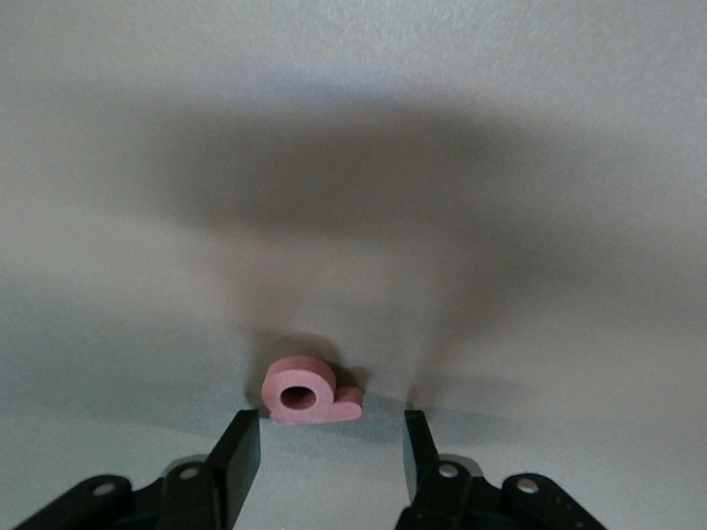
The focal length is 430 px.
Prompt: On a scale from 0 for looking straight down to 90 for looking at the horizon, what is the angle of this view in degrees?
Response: approximately 25°

